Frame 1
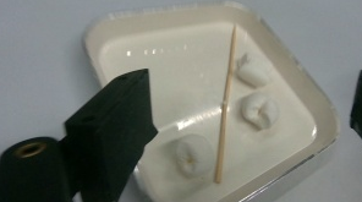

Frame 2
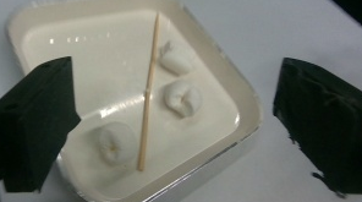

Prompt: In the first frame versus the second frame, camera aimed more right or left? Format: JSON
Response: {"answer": "left"}

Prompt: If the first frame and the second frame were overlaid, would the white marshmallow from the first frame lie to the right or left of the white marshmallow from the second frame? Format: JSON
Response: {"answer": "right"}

